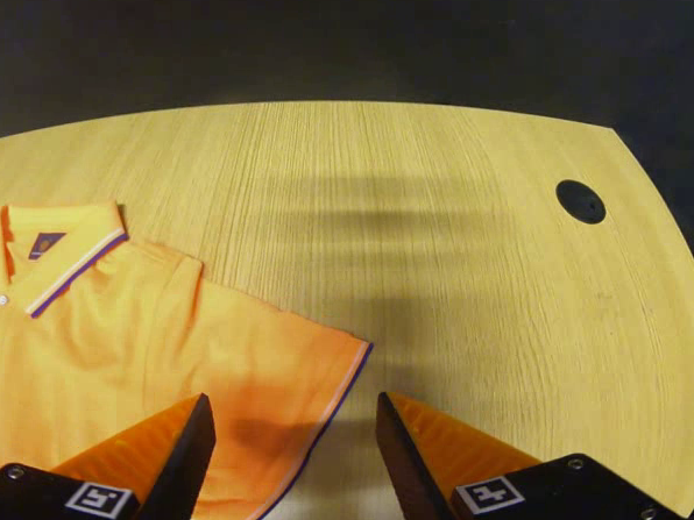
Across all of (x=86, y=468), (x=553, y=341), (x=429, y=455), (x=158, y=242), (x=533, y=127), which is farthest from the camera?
(x=533, y=127)

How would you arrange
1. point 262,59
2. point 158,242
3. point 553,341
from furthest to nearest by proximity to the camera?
1. point 262,59
2. point 158,242
3. point 553,341

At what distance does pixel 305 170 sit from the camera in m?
0.29

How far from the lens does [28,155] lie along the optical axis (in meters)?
0.31

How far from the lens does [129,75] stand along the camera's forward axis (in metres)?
0.29

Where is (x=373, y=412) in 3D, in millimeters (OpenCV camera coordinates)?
(17, 92, 185)

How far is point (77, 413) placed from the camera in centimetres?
15.7

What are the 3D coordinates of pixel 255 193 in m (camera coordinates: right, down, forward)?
(-0.069, -0.057, 0.273)

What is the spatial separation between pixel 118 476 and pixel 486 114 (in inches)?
16.37

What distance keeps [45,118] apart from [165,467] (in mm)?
478

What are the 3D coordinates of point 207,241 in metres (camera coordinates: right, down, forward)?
(-0.096, -0.014, 0.247)

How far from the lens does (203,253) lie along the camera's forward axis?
242 mm

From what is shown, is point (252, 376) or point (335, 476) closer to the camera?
point (335, 476)

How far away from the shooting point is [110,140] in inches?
12.46

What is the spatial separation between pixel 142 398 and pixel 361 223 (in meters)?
0.19

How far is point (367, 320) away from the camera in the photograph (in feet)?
0.71

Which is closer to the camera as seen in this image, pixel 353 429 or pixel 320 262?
pixel 353 429

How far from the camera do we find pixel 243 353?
0.20 metres

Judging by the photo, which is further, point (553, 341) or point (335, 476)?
point (553, 341)

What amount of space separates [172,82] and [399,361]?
35.2 cm

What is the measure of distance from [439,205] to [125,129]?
329 millimetres

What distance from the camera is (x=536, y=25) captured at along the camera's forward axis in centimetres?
23.6

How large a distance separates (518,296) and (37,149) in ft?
1.68
